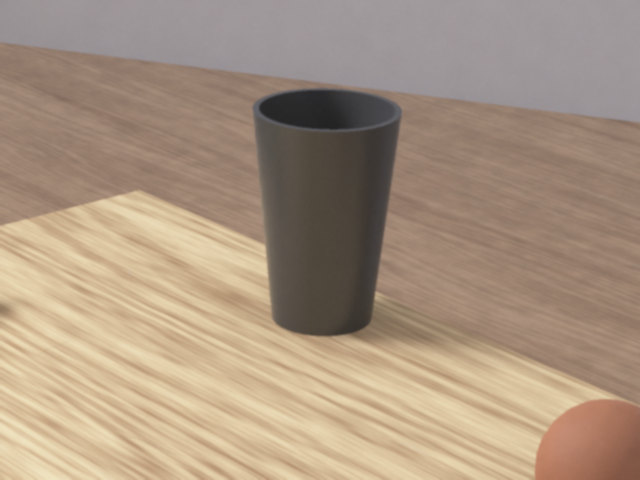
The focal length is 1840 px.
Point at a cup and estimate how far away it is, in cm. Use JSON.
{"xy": [324, 203], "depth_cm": 88.4}
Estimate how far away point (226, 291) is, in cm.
96.8
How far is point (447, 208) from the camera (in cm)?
375.1
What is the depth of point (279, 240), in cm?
90.3
